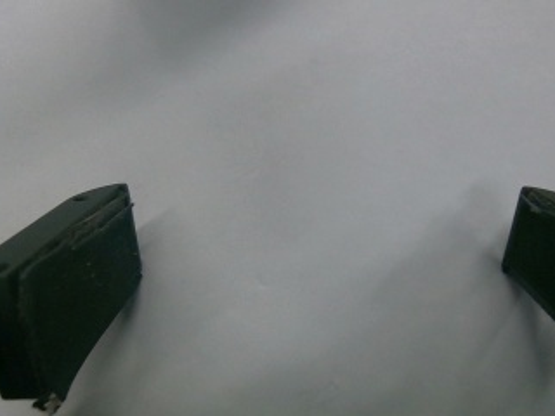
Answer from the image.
Not the pixel distance, the real one: how far is the spot at pixel (x=380, y=279) from the spot at pixel (x=328, y=117)? [millimetres]
Answer: 52
Estimate how far from the lens the spot at pixel (x=370, y=210) is. [millimetres]
Answer: 103
How far from the camera would you say the spot at pixel (x=380, y=279) is? [millimetres]
Answer: 95
depth from camera for the spot at pixel (x=91, y=91)
[millimetres]
Answer: 121
Please tell me whether the spot at pixel (x=328, y=117) or the spot at pixel (x=382, y=349) is farther from the camera.
Answer: spot at pixel (x=328, y=117)
Estimate the camera's range to the spot at pixel (x=85, y=113). [millimetres]
Answer: 118
From where this photo was taken, how far away is the spot at pixel (x=207, y=184)? [millimetres]
Answer: 107
Distance from the spot at pixel (x=85, y=113) to the spot at pixel (x=370, y=210)? [millimetres]
Answer: 90
